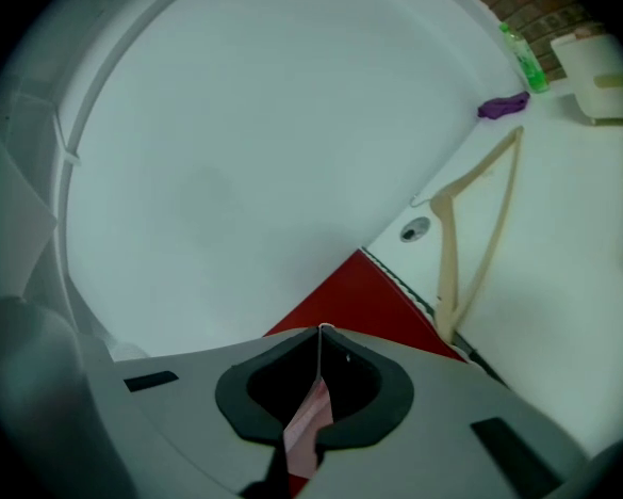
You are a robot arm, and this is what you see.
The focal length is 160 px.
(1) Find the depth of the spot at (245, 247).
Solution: 427 mm.
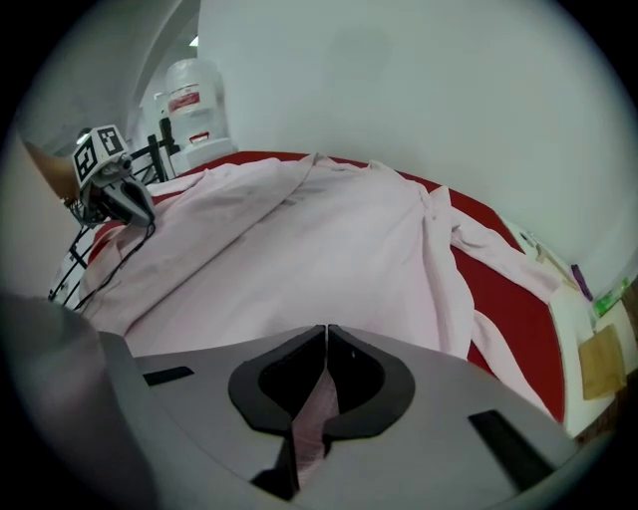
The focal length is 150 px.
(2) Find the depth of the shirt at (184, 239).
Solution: 166 mm.
